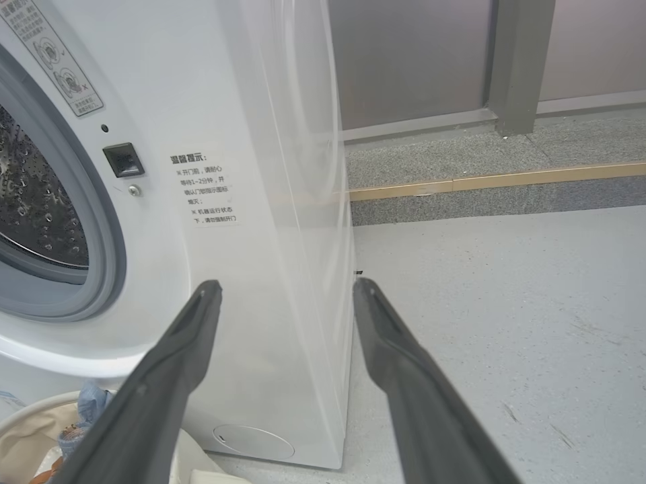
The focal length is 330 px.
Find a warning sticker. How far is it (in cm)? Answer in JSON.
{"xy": [206, 189], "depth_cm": 20.6}
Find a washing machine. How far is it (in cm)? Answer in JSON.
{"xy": [102, 167], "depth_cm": 23.4}
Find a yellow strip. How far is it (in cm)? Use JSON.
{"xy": [575, 173], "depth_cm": 74.8}
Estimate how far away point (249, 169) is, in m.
0.194
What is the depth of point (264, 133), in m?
0.201
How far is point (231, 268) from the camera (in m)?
0.243
